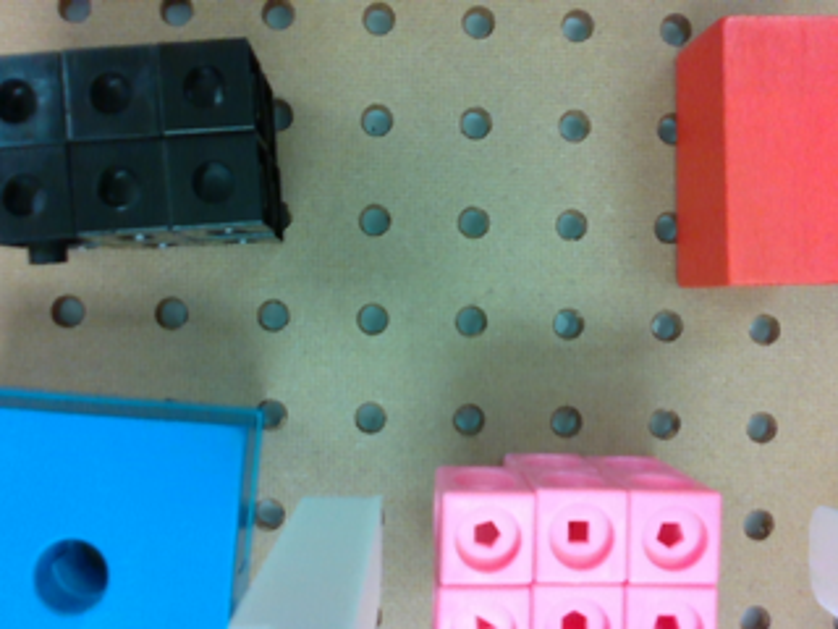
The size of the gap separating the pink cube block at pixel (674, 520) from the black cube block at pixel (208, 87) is 11 centimeters.
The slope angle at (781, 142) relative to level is 1 degree.
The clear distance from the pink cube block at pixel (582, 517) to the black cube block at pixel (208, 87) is 9 centimeters.
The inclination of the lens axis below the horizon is 88 degrees.
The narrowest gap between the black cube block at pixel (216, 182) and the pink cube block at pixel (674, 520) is 9 centimeters.
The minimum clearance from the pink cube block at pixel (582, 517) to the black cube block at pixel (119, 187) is 9 centimeters.
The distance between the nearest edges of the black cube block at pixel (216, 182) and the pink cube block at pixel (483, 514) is 6 centimeters.
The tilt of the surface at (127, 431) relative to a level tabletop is 2 degrees.
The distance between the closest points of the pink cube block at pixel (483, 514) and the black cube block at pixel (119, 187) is 8 centimeters.
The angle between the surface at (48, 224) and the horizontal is 3 degrees.
